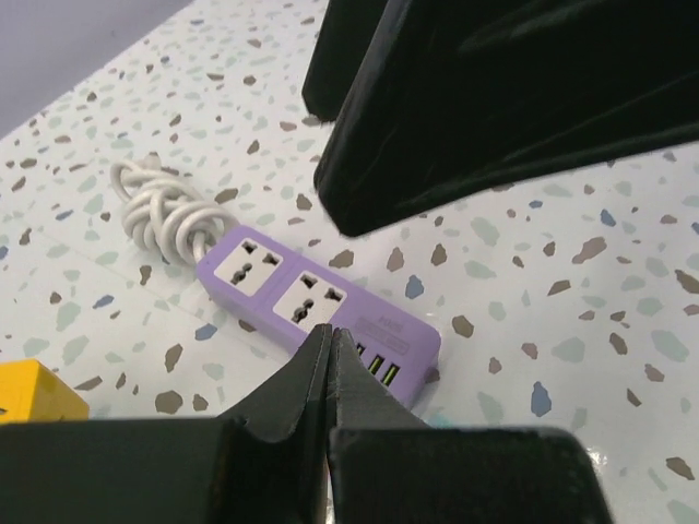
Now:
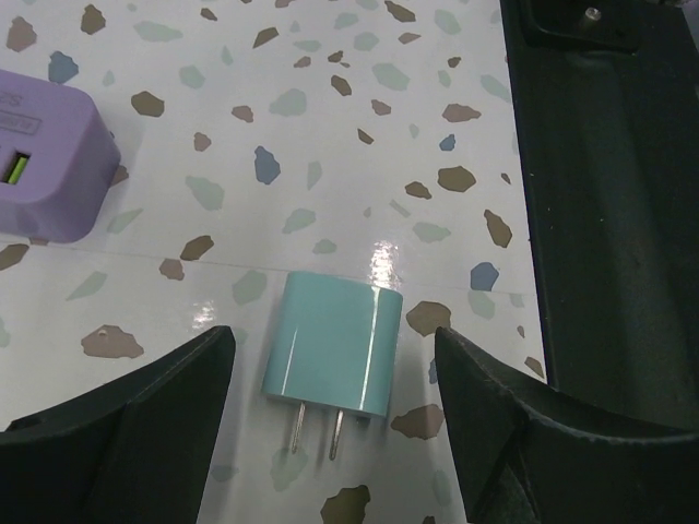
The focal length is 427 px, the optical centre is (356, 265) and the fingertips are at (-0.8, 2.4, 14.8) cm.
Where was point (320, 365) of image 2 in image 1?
out of view
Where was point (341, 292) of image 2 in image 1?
out of view
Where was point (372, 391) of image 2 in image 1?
out of view
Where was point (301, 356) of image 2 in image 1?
out of view
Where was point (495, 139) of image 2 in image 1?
out of view
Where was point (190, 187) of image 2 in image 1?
[480, 401]
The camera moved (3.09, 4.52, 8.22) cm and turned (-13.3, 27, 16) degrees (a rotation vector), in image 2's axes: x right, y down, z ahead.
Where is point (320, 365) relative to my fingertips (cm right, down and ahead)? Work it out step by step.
Same point in image 1: out of view, so can't triangulate
Depth by eye ≈ 13.6 cm
Right of the camera = (x − centre x) × depth / focal length = (320 − 356) × 13.6 / 427 = -1.1 cm
Down from the camera = (y − centre y) × depth / focal length = (365 − 265) × 13.6 / 427 = 3.2 cm
From the fingertips = (right, down, depth) − fingertips = (-1.1, 3.2, 13.6) − (-0.8, 2.4, 14.8) = (-0.3, 0.8, -1.2) cm
Between the fingers? yes
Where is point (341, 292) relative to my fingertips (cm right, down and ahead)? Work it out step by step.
Same point in image 1: out of view, so can't triangulate
Depth by eye ≈ 14.5 cm
Right of the camera = (x − centre x) × depth / focal length = (341 − 356) × 14.5 / 427 = -0.5 cm
Down from the camera = (y − centre y) × depth / focal length = (292 − 265) × 14.5 / 427 = 0.9 cm
From the fingertips = (right, down, depth) − fingertips = (-0.5, 0.9, 14.5) − (-0.8, 2.4, 14.8) = (0.3, -1.5, -0.3) cm
Between the fingers? maybe
